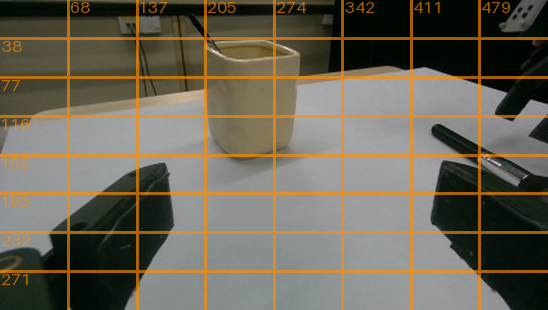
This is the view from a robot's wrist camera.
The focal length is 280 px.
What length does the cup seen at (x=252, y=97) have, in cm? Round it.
13 cm
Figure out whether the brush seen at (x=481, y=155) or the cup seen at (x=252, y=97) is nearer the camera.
The cup
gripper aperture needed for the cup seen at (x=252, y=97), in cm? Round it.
9 cm
